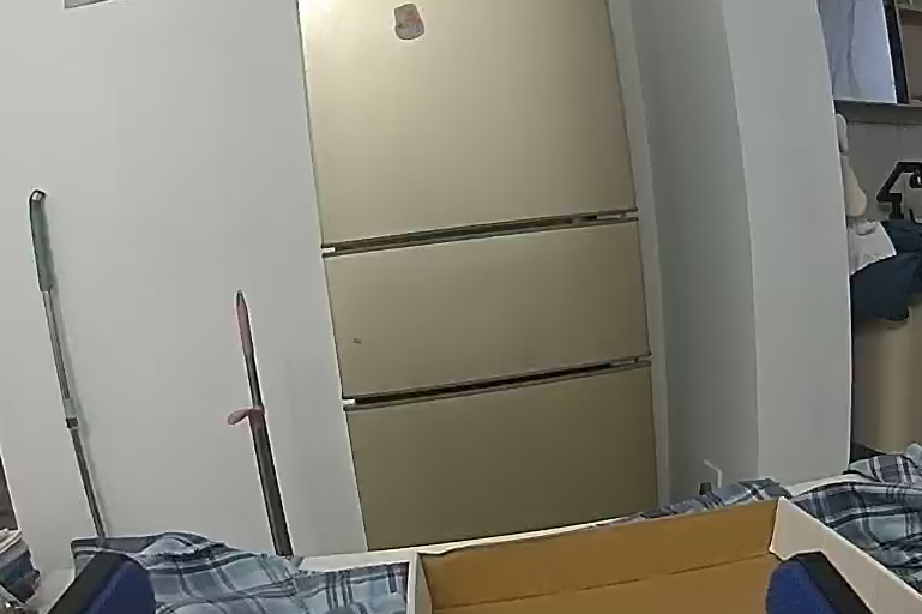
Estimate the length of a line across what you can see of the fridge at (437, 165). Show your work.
Real span ≈ 51.4 cm
Endpoints: (316, 179), (627, 145)
Span in pixels = √((627 - 316)² + (179 - 145)²) = 313 px
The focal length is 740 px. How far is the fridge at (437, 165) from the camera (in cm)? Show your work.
Distance = focal length × real span / span in pixels = 740 × 51.4 / 313 = 121.5 cm
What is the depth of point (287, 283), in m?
1.634
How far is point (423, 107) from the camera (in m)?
1.134
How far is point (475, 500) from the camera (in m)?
1.225
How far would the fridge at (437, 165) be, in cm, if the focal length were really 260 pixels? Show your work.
Distance = focal length × real span / span in pixels = 260 × 51.4 / 313 = 42.7 cm
